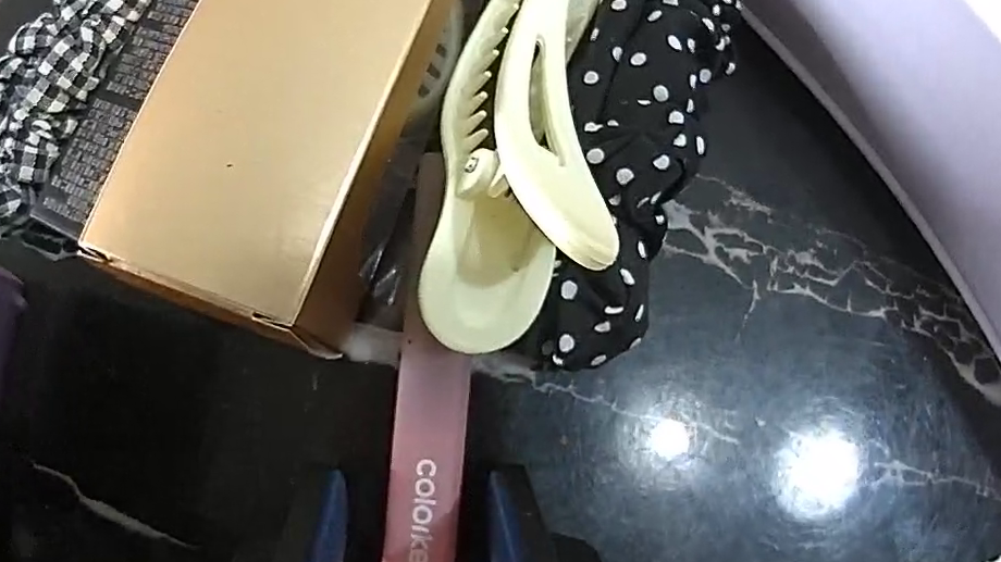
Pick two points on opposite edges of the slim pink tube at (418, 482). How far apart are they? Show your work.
Actual size ~ 1.2 cm
Opposite edges: (390, 480), (459, 487)
Size in pixels = sqrt((459 - 390)**2 + (487 - 480)**2) = 69 px
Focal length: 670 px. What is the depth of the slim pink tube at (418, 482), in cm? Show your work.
Distance = focal length * actual size / size in pixels = 670 * 1.2 / 69 = 11.7 cm
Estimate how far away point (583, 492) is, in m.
0.125
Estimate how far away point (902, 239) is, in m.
0.126
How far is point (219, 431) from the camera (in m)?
0.135
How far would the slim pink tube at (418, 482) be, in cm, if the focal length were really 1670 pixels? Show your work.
Distance = focal length * actual size / size in pixels = 1670 * 1.2 / 69 = 29.0 cm
